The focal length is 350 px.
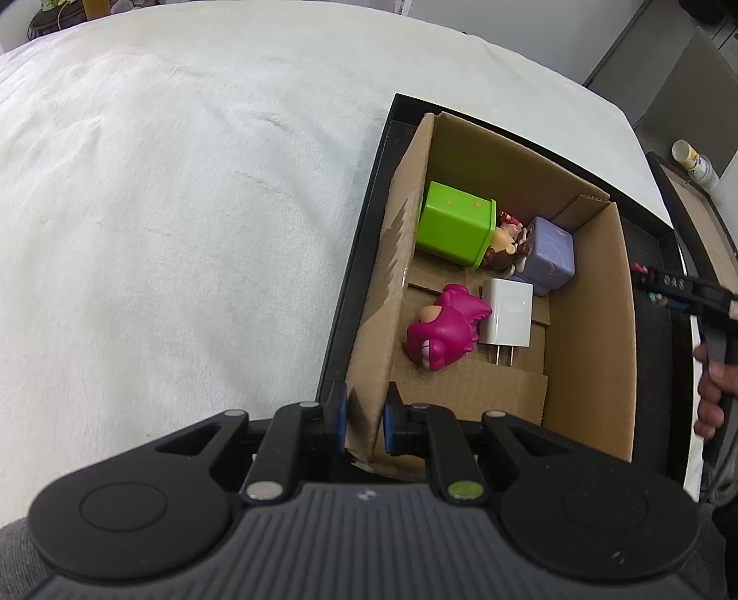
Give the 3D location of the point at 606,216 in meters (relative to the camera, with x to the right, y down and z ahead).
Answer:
(0.179, -0.069, 0.205)

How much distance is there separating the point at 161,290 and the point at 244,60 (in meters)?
0.314

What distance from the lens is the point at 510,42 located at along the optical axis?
1104mm

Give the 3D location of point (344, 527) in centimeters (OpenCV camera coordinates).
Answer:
(-0.4, 3.7, 5.0)

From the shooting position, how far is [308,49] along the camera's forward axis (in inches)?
13.74

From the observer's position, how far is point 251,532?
0.047 m

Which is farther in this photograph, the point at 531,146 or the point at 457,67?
the point at 457,67

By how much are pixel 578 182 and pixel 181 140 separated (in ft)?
1.122

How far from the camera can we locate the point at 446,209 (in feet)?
0.693

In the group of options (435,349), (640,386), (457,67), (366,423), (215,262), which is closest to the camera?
(366,423)

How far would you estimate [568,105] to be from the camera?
425 mm

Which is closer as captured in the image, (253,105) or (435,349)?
(435,349)

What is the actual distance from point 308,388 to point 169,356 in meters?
0.098

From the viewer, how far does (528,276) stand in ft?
0.799

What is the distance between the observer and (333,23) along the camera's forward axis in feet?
1.259

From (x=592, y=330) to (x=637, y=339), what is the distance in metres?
0.168

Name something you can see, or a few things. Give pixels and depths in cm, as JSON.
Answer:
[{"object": "green cube", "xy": [455, 224], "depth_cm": 21.4}, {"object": "black tray", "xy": [365, 222], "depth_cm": 25.7}, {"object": "lilac cube", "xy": [549, 256], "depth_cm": 22.5}, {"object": "white charger", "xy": [506, 314], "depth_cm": 22.7}, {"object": "cardboard box", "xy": [591, 333], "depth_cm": 20.2}]

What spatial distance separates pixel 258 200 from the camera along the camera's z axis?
0.254m
